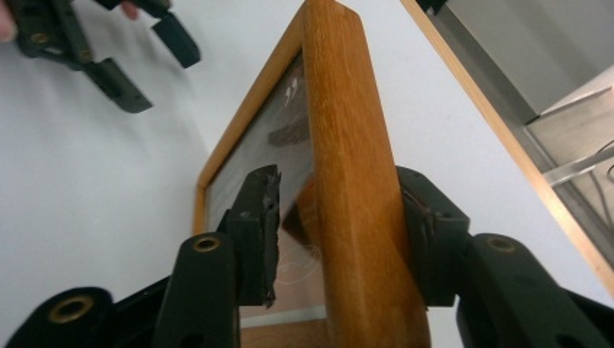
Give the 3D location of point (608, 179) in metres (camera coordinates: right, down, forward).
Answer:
(1.619, 0.029, 1.675)

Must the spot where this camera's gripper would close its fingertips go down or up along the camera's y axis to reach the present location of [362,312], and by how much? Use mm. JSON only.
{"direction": "down", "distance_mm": 23}

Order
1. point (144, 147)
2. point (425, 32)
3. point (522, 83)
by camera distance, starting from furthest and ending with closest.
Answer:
point (522, 83), point (425, 32), point (144, 147)

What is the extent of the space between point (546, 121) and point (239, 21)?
193.0 cm

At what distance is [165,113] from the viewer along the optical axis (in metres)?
0.26

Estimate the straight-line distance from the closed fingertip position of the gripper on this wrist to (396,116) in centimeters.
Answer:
25.4

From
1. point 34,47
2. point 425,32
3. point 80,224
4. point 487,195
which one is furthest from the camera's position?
point 425,32

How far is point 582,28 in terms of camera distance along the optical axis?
131.2 cm

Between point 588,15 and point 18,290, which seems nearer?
point 18,290

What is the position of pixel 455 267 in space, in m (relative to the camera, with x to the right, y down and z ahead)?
(0.035, 0.022, 0.073)

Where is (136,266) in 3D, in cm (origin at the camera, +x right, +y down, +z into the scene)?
(-11.2, 6.1, 20.7)

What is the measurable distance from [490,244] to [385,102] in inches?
11.63

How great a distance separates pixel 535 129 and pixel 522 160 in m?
1.54

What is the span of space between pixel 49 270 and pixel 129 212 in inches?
2.13

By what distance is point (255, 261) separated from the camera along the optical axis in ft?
0.24

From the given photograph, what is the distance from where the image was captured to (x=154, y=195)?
0.23 meters

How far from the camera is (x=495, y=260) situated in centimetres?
6.4

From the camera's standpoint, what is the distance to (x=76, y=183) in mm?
217

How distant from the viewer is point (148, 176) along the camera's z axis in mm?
234

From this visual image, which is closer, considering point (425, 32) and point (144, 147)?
point (144, 147)

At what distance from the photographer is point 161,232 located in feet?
0.72

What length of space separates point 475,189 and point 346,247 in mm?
305

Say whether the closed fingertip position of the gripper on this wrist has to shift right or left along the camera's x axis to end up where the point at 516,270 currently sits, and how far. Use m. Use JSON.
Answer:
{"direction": "right", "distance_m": 0.032}

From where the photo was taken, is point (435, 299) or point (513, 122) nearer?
point (435, 299)

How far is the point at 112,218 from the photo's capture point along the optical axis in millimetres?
214

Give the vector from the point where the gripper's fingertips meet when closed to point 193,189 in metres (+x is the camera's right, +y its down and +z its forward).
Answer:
(-0.095, 0.005, 0.128)

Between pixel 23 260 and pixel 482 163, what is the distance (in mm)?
407
